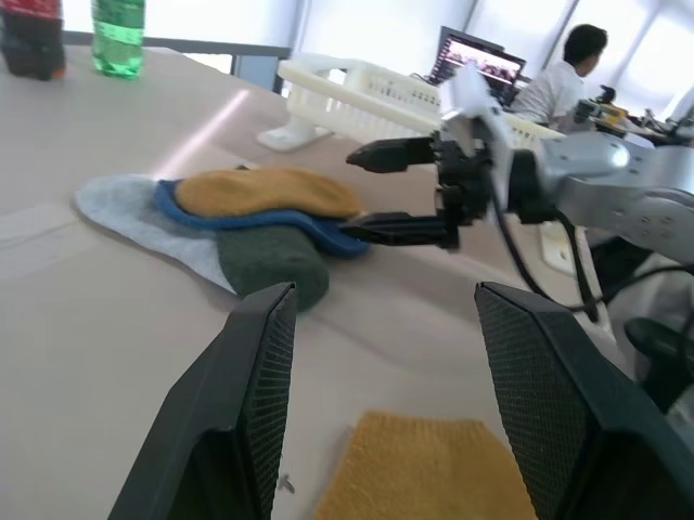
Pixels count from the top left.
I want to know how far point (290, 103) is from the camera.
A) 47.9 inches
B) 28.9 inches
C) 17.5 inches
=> C)
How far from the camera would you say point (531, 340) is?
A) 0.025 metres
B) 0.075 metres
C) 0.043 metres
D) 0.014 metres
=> B)
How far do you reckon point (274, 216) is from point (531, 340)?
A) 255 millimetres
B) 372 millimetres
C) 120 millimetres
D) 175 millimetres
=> A)
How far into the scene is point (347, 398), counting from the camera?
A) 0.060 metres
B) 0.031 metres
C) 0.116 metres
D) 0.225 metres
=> D)
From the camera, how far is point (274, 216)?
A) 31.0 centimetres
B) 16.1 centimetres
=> A)
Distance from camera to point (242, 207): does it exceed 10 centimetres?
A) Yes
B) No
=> A)
